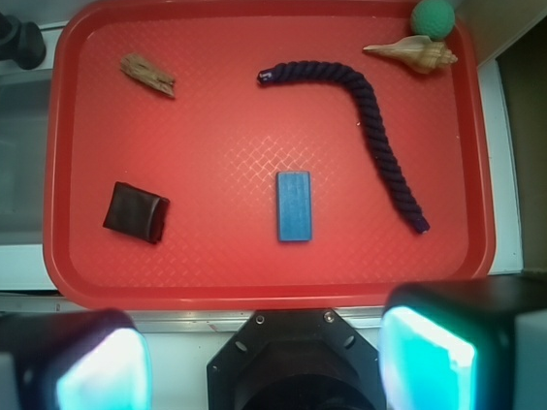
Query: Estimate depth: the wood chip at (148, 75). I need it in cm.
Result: 29 cm
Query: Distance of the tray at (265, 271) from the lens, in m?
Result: 0.29 m
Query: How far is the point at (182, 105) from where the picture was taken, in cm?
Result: 30 cm
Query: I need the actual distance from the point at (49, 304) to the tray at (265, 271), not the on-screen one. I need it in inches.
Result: 8 in
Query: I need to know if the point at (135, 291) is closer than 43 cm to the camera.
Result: Yep
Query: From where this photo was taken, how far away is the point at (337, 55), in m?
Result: 0.31 m
